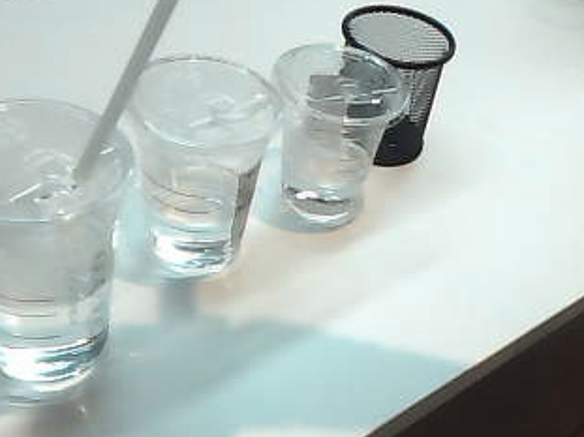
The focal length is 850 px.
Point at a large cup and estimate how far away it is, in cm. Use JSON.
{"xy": [32, 229], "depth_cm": 39.1}
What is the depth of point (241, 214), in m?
0.560
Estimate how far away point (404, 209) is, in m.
0.674
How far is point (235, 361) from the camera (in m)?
0.535
